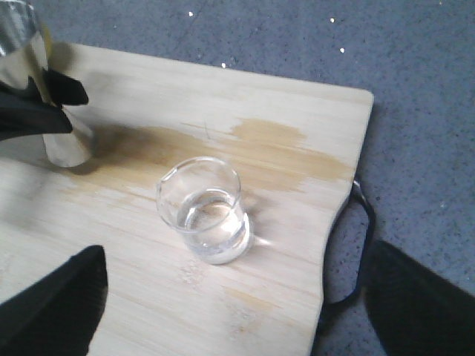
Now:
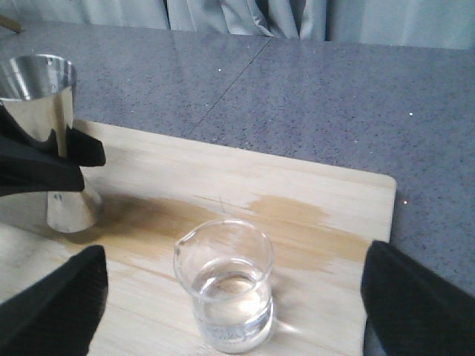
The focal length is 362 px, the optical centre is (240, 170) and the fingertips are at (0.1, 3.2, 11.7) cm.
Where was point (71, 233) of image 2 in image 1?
[72, 167]
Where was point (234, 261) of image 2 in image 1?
[211, 191]
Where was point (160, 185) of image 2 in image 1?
[148, 112]
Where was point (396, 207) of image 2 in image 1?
[372, 122]
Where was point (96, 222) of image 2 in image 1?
[92, 154]
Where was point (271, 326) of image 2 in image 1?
[248, 241]
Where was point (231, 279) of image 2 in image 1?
[213, 203]
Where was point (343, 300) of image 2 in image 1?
[311, 216]
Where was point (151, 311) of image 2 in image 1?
[149, 233]
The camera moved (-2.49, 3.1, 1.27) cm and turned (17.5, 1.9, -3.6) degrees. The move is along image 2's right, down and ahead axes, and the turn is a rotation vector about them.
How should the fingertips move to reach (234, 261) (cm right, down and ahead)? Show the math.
Match in image 1: (211, 191)
Lens distortion: small
Corrected for the turn = (211, 191) rotated by (-17.5, -1.9, 3.6) degrees = (191, 305)
Disparity in y = 305 − 261 = 44 px
Pixels from centre = 305 − 170 = 135 px
Depth = (focal length × move down − pixels from centre × move ahead) / disparity = (362 × 3.1 − 135 × 1.27) / 44 = (1122.2 − 171.45) / 44 = 950.75 / 44 = 21.6 cm
Right of the camera = (x − centre x) × depth / focal length = (234 − 240) × 21.6 / 362 = -0.4 cm
Down from the camera = (y − centre y) × depth / focal length = (261 − 170) × 21.6 / 362 = 5.4 cm
Offset = (right, down, depth) − fingertips = (-0.4, 5.4, 21.6) − (0.1, 3.2, 11.7) = (-0.5, 2.2, 9.9) cm
Between the fingers? no
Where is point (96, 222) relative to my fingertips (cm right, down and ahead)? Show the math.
Match in image 1: (92, 154)
Lens distortion: small
Corrected for the turn = (92, 154) rotated by (-17.5, -1.9, 3.6) degrees = (71, 257)
Disparity in y = 257 − 222 = 35 px
Pixels from centre = 257 − 170 = 87 px
Depth = (focal length × move down − pixels from centre × move ahead) / disparity = (362 × 3.1 − 87 × 1.27) / 35 = (1122.2 − 110.49) / 35 = 1011.71 / 35 = 28.9 cm
Right of the camera = (x − centre x) × depth / focal length = (96 − 240) × 28.9 / 362 = -11.5 cm
Down from the camera = (y − centre y) × depth / focal length = (222 − 170) × 28.9 / 362 = 4.2 cm
Offset = (right, down, depth) − fingertips = (-11.5, 4.2, 28.9) − (0.1, 3.2, 11.7) = (-11.6, 1.0, 17.2) cm
Between the fingers? no
